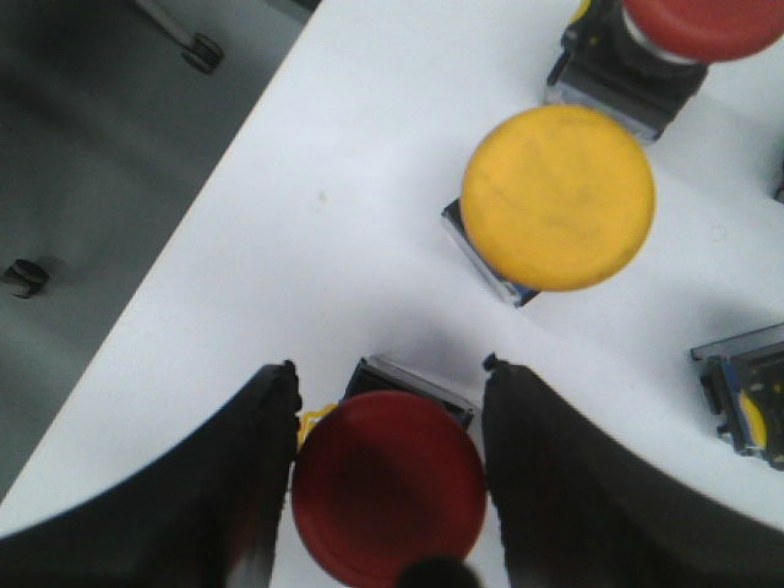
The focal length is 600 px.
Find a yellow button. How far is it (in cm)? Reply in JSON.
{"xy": [560, 197], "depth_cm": 11.9}
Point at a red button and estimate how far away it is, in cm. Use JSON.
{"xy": [390, 486], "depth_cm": 11.3}
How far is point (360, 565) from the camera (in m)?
0.112
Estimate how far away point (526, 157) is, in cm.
12.0
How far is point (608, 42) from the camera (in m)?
0.154
